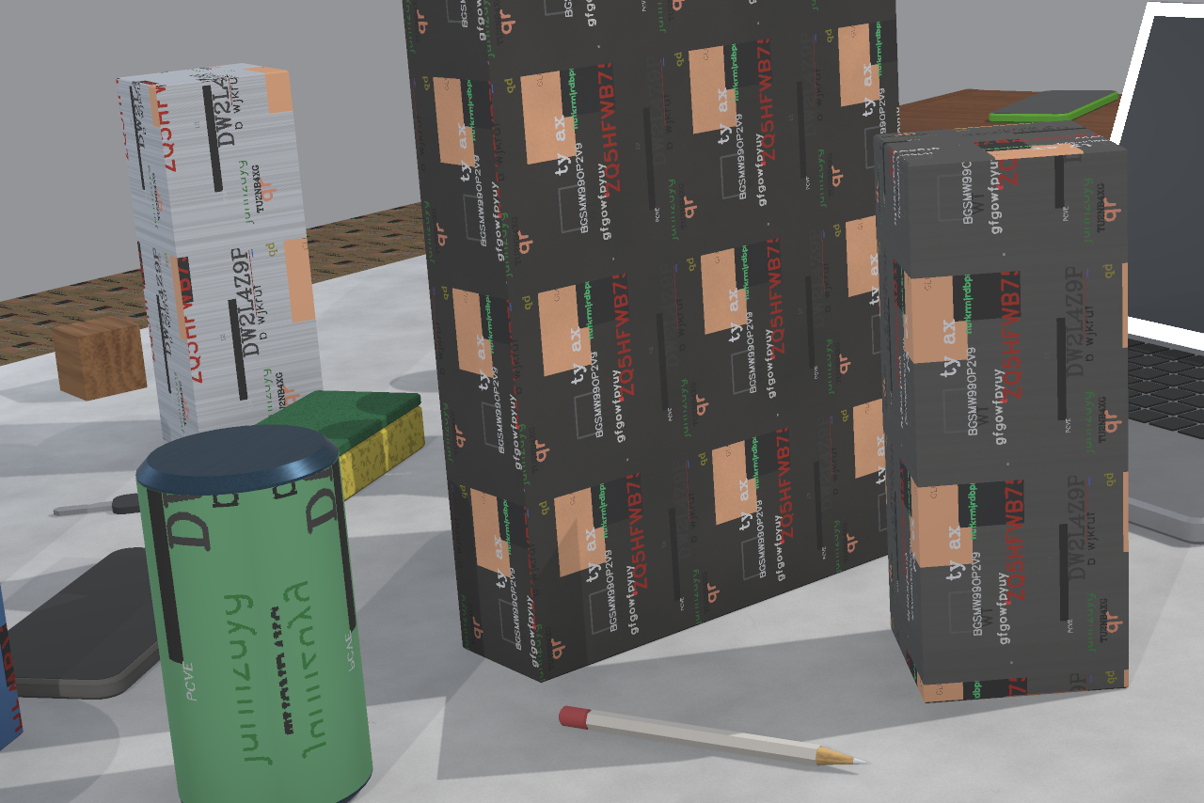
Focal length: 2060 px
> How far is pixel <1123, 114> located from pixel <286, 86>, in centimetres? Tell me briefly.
Approximately 49.4 centimeters.
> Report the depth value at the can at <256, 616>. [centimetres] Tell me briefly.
About 65.6 centimeters from the camera.
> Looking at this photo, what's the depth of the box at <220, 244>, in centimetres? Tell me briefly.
I'd say 107.6 centimeters.
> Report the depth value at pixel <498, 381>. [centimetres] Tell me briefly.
Close to 75.8 centimeters.
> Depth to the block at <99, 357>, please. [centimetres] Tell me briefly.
Its depth is about 125.2 centimeters.
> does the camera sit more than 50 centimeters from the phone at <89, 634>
Yes.
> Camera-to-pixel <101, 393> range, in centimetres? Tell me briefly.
Pixel <101, 393> sits about 125.6 centimeters away.
